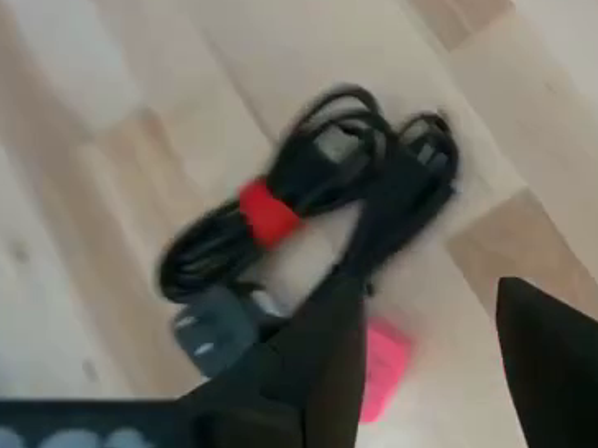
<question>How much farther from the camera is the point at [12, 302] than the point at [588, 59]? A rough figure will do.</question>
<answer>3 inches</answer>
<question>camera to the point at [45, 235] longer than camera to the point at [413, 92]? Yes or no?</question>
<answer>Yes</answer>
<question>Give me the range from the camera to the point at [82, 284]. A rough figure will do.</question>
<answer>11 inches</answer>
